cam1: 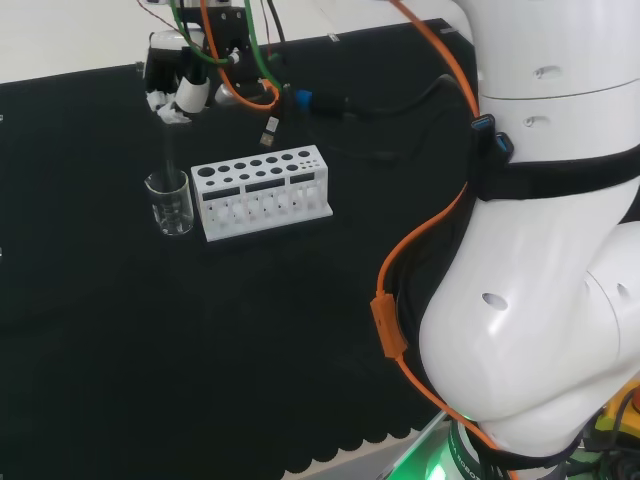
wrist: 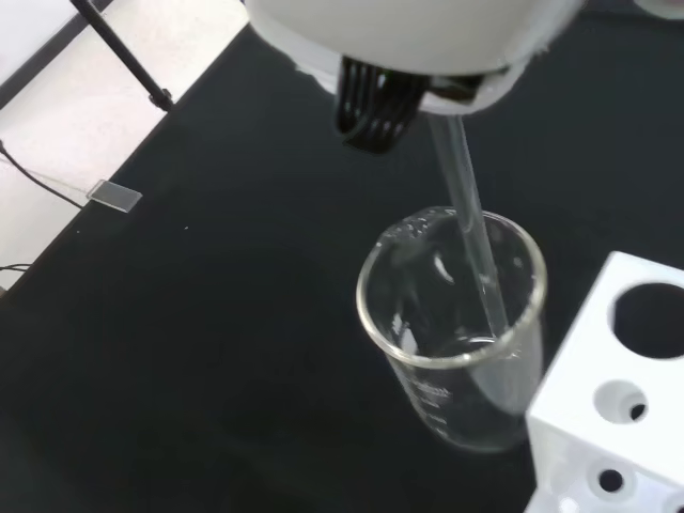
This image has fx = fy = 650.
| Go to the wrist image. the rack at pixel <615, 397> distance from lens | 0.209 m. |
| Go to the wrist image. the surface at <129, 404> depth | 0.367 m. |
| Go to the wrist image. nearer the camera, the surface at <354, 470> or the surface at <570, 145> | The surface at <354, 470>. |
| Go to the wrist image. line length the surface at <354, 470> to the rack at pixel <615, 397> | 0.139 m. |
